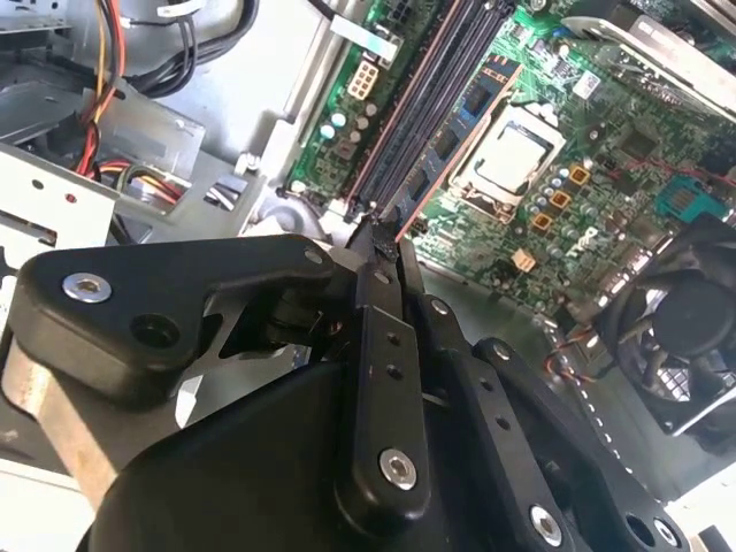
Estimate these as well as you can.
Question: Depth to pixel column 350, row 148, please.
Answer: 278 mm

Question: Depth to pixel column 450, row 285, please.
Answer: 337 mm

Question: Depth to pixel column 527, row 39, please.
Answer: 253 mm

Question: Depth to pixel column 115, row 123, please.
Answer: 234 mm

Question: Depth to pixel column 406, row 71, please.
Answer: 264 mm

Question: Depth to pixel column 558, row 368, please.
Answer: 306 mm

